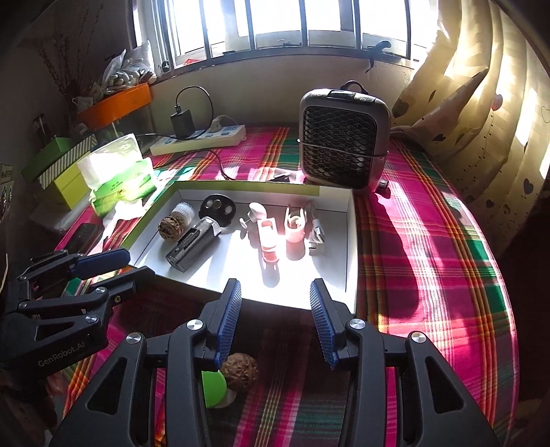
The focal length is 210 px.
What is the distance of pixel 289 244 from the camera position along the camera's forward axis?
22.2cm

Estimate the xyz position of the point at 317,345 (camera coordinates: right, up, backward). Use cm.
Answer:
(3.5, -9.1, -14.8)

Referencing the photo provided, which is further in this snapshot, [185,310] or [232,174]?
[232,174]

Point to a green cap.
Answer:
[212, 383]

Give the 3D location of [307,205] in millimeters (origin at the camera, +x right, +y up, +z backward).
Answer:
(39, 29, -242)

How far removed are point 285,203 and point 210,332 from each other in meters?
0.204

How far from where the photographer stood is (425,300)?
157 mm

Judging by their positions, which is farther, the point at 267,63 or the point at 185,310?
the point at 267,63

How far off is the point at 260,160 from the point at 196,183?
0.469 feet

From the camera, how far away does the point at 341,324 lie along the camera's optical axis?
0.079 m

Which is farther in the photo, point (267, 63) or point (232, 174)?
point (267, 63)

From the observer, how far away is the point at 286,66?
0.428 metres

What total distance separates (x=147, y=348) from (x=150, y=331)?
12.9 cm

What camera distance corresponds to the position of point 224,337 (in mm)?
78

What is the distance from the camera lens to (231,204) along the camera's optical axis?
0.816 feet

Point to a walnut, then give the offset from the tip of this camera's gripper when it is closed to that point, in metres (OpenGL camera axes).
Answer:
[239,368], offset (-0.024, -0.057, 0.009)

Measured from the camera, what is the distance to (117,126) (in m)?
0.448

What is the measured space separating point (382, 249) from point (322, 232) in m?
0.070

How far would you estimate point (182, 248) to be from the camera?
8.04 inches
